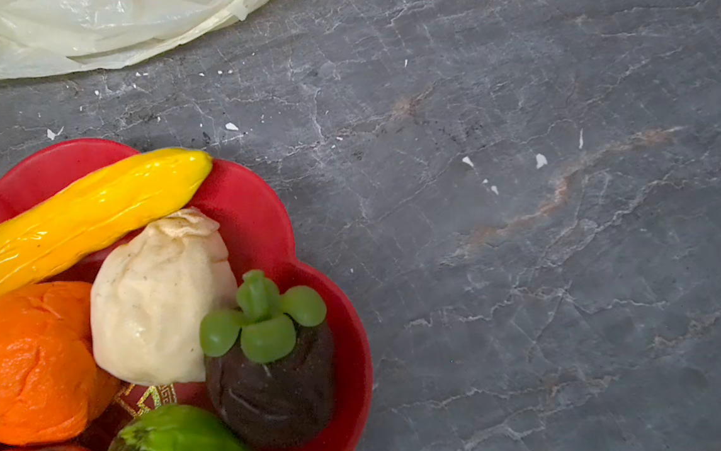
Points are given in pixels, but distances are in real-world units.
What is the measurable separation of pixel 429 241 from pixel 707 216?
0.174m

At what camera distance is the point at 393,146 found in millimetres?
294

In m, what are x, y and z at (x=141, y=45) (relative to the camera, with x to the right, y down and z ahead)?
(-0.156, -0.120, 0.287)

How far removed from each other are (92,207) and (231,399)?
0.369 feet

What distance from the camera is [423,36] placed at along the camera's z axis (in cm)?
33.6

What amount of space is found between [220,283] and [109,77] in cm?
20.7

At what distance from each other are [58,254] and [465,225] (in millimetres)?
230

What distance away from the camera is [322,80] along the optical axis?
1.023ft

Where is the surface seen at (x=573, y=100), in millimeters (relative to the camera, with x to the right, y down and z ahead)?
(146, -81, 322)

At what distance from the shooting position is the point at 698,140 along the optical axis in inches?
12.47

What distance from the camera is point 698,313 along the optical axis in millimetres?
267

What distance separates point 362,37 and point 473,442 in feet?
0.880

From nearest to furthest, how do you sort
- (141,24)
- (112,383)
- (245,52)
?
(112,383)
(141,24)
(245,52)

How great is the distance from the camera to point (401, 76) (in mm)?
319

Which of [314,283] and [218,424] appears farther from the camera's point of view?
[314,283]

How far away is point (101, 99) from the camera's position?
0.289 meters

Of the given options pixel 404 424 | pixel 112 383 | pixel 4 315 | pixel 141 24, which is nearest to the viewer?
pixel 4 315

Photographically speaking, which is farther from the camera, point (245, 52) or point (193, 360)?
point (245, 52)

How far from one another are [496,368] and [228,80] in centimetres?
25.2

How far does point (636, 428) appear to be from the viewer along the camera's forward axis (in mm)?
238

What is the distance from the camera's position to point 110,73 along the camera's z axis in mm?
300

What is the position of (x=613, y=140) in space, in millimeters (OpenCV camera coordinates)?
(166, -53, 311)

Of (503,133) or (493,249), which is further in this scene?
(503,133)
